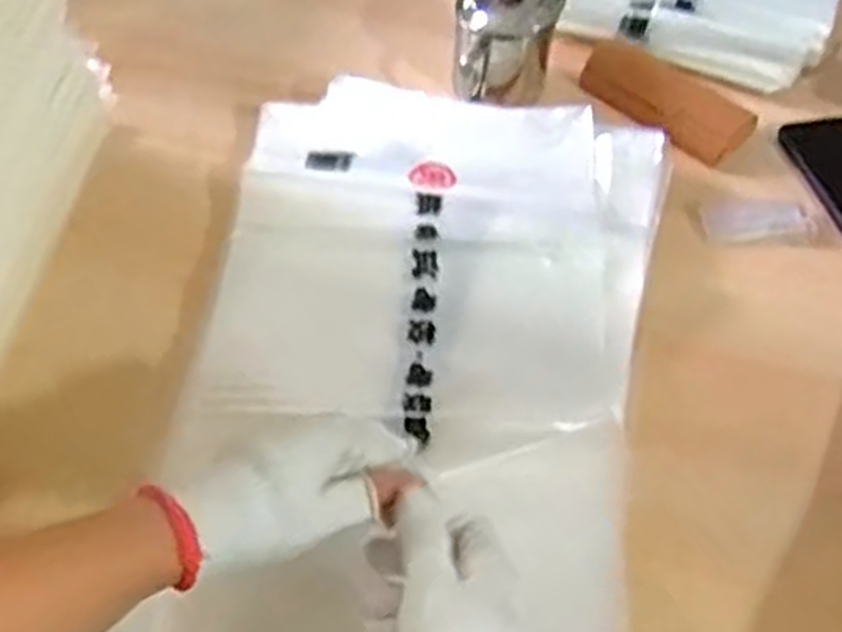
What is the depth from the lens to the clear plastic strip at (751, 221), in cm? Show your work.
Edges: (699, 222), (816, 222)
Physical span parallel to the image plane: about 9.7 cm
Span in pixels = 816 - 699 = 117 px
Focal length: about 980 px
Depth = focal length * physical span / span in pixels = 980 * 9.7 / 117 = 81.2 cm
